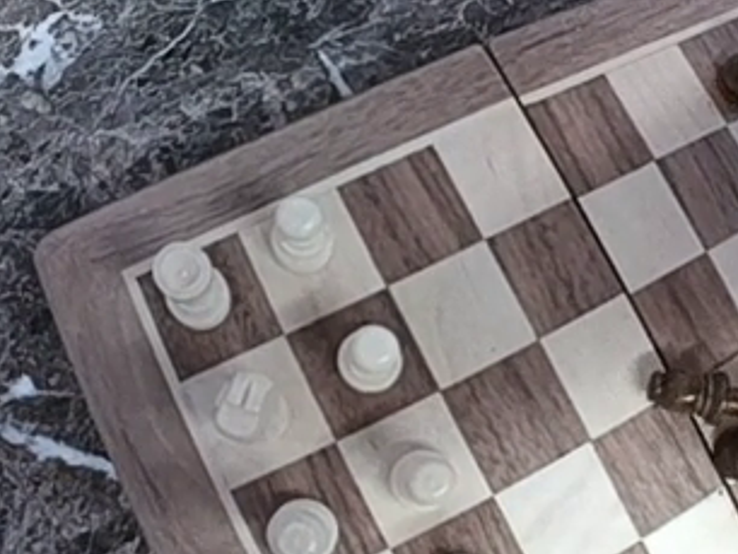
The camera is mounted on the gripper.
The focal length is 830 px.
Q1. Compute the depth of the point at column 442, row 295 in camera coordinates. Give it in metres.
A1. 0.218 m.

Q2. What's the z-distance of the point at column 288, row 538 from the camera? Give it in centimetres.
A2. 19.5 cm.

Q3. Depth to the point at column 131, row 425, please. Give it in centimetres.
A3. 20.7 cm.

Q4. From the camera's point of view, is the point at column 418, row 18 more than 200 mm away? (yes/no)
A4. Yes.

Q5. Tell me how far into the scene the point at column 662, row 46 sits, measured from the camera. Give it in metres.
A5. 0.240 m.

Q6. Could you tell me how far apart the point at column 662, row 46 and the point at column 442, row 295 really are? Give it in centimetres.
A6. 10.7 cm.

